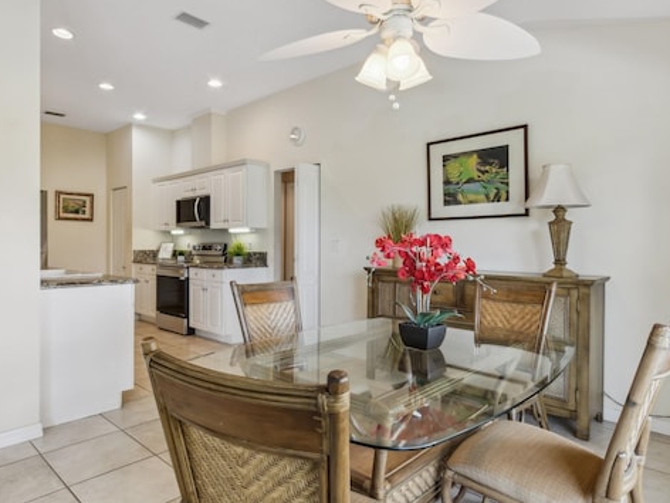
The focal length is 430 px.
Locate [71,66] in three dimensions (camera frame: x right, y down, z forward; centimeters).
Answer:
(-272, -191, 417)

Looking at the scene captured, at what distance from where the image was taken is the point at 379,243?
6.50 ft

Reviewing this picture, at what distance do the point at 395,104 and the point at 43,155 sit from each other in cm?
627

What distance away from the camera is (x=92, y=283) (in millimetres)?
2837

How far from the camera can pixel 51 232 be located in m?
6.19

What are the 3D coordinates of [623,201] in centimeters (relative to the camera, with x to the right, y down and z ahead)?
(188, -33, 300)

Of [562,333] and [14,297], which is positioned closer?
[14,297]

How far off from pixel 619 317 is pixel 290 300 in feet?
7.26

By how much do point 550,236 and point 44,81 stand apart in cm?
531

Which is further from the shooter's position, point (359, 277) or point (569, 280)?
point (359, 277)

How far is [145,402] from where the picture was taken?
3.08m

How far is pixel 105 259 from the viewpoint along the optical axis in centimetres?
693

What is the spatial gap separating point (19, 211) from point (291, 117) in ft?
10.5

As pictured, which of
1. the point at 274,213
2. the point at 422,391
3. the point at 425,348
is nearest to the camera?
the point at 422,391

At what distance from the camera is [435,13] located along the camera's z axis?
168 centimetres

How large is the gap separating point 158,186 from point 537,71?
201 inches

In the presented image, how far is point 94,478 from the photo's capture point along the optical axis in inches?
81.5

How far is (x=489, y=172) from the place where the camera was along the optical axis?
11.4ft

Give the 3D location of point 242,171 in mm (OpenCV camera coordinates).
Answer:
(-1124, -959, 5025)

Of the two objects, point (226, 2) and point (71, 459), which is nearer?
point (71, 459)

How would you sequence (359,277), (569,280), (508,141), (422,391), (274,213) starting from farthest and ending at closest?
(274,213), (359,277), (508,141), (569,280), (422,391)

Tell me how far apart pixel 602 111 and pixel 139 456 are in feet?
11.9

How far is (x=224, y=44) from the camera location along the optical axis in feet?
12.4
